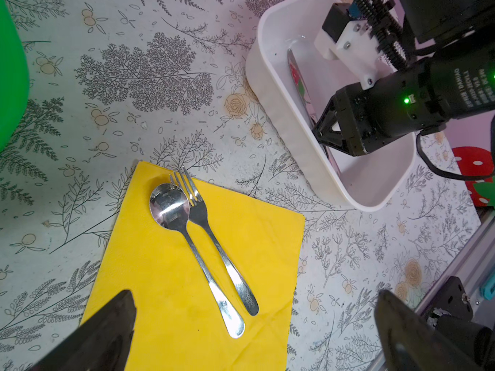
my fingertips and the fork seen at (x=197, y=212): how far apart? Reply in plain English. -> Straight-line range from the fingertips to the fork seen at (x=197, y=212): 17.4 cm.
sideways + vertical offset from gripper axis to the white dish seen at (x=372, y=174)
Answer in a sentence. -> In the gripper's frame, pointing the fingers straight at the white dish seen at (x=372, y=174) calls for a shift of 16.9 cm right and 8.2 cm down.
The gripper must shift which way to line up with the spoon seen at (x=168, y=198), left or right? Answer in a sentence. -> Relative to the gripper, the spoon seen at (x=168, y=198) is on the left.
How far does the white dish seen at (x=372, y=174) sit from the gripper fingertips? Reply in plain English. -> Distance from the fingertips to the white dish seen at (x=372, y=174): 30.7 cm.
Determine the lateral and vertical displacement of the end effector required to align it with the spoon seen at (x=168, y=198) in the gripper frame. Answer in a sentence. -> The alignment correction needed for the spoon seen at (x=168, y=198) in gripper coordinates is 8.0 cm left and 4.2 cm down.
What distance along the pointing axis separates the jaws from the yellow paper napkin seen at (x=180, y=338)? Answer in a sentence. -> Looking down the gripper's axis, the fingertips are behind the yellow paper napkin seen at (x=180, y=338) by 7.7 cm.
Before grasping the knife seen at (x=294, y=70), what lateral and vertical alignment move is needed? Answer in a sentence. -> To center the knife seen at (x=294, y=70) on the tool axis, the gripper moves 5.7 cm right and 4.2 cm up.
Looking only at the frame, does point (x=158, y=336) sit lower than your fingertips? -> Yes.
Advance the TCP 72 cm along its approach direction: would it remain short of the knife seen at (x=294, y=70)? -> no
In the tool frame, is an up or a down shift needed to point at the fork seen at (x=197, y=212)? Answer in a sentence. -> For pointing at the fork seen at (x=197, y=212), the required vertical shift in the gripper frame is down.
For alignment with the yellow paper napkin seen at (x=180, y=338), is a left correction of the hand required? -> yes
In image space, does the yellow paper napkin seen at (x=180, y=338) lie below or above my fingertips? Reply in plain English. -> In the camera image, the yellow paper napkin seen at (x=180, y=338) is below the fingertips.
